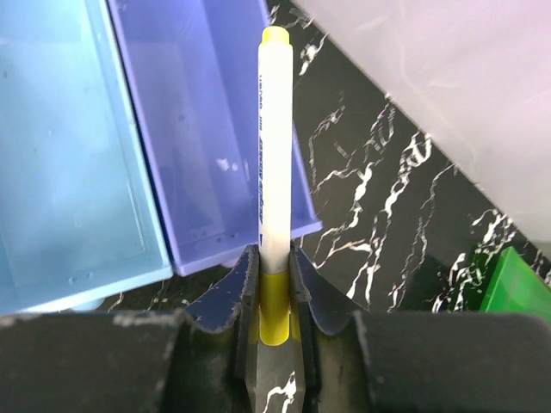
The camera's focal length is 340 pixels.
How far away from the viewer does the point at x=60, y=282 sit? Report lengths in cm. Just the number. 18.4
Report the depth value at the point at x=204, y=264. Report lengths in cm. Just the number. 16.3
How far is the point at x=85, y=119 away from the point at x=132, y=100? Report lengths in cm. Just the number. 6.9
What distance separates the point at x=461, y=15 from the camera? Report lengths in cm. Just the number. 20.6
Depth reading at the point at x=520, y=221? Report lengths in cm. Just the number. 36.3
